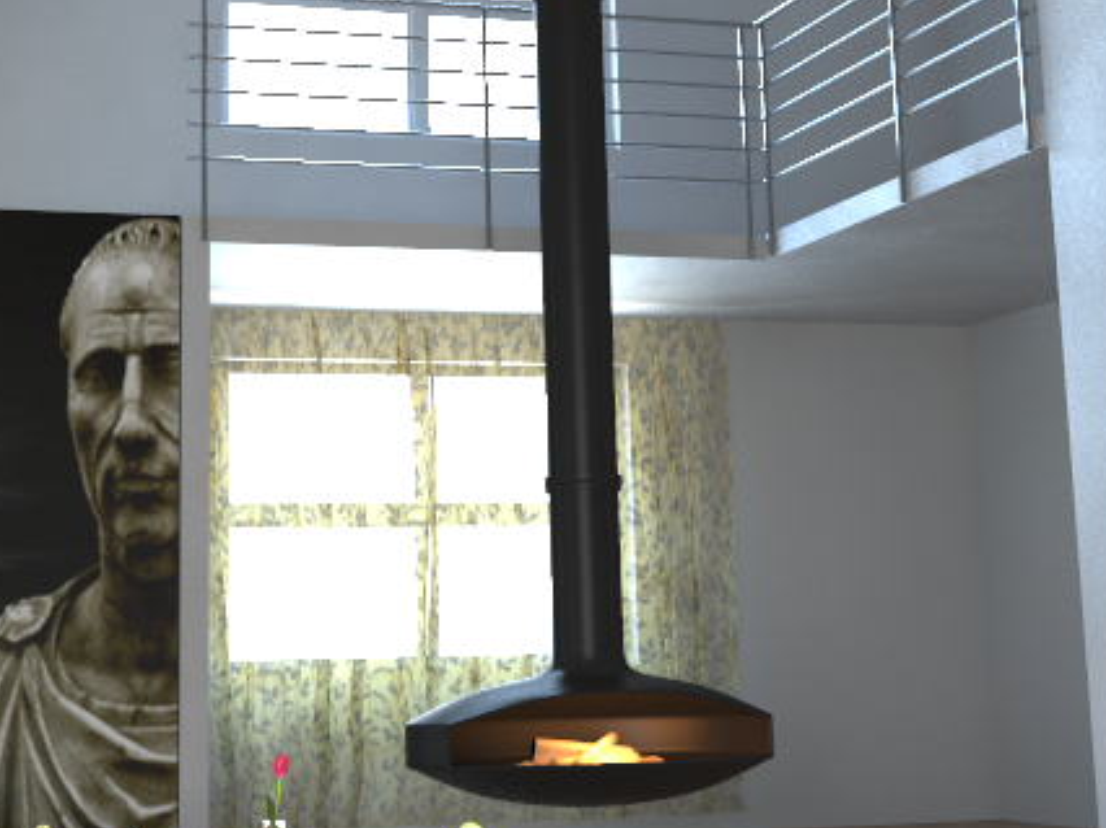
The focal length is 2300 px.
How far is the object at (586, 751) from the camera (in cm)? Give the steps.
Edge pixels: (530, 762), (642, 756)
Physical span ≈ 34.9 cm
Span in pixels = √((642 - 530)² + (762 - 756)²) = 112 px
Depth = focal length · physical span / span in pixels = 2300 · 34.9 / 112 = 716.7 cm
